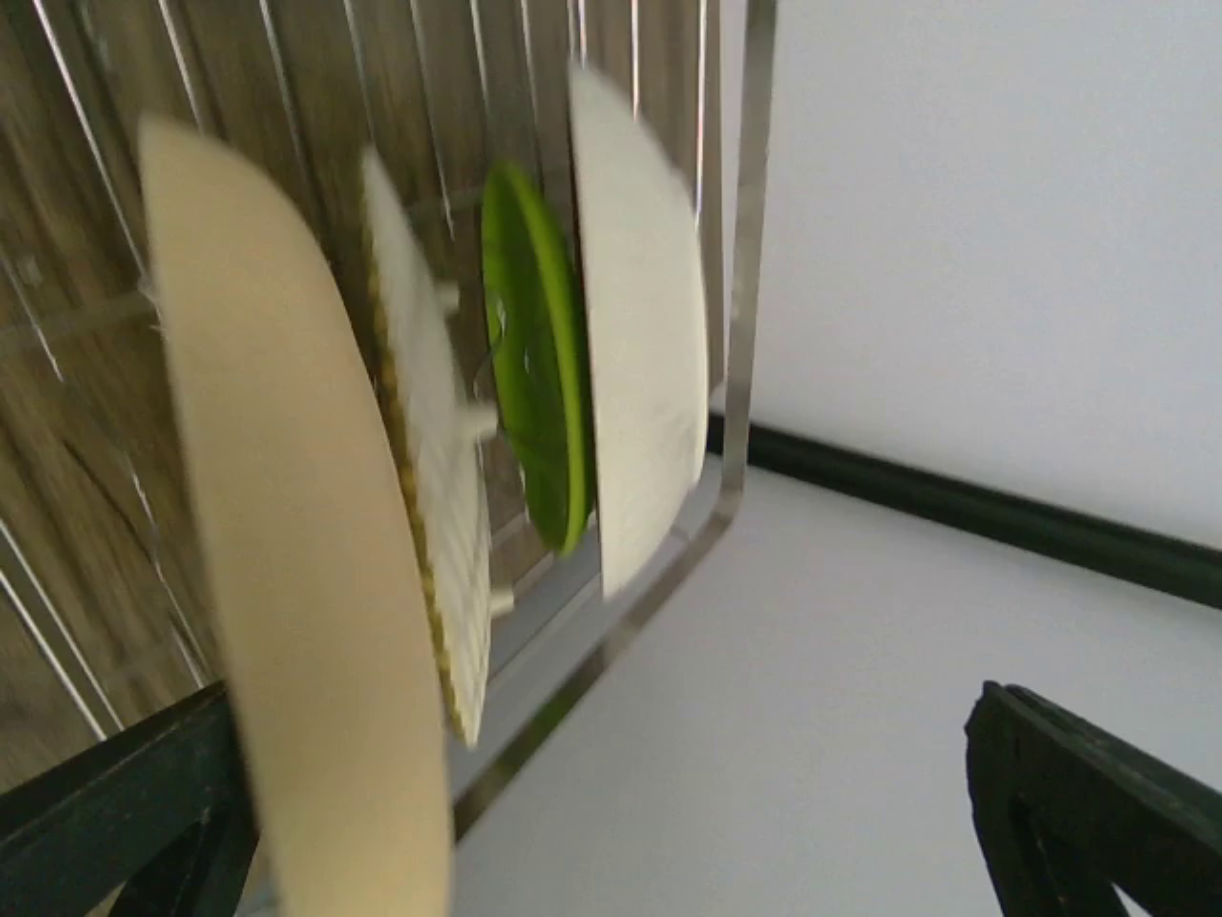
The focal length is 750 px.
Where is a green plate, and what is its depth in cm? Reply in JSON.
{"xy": [562, 434], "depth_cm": 23.7}
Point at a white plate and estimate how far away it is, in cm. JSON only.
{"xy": [642, 276], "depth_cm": 21.9}
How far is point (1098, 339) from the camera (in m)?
0.468
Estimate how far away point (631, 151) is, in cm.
22.7
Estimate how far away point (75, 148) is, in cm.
20.7
